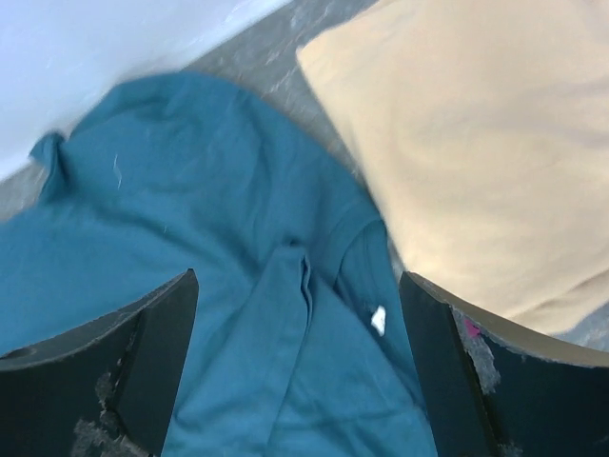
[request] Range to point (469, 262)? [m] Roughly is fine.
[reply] The camera is 0.28 meters from point (469, 262).
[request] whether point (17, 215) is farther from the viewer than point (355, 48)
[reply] Yes
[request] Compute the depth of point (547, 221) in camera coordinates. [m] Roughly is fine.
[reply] Point (547, 221) sits about 0.27 meters away.
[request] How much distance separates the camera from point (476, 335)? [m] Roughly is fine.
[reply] Roughly 0.09 meters from the viewpoint.
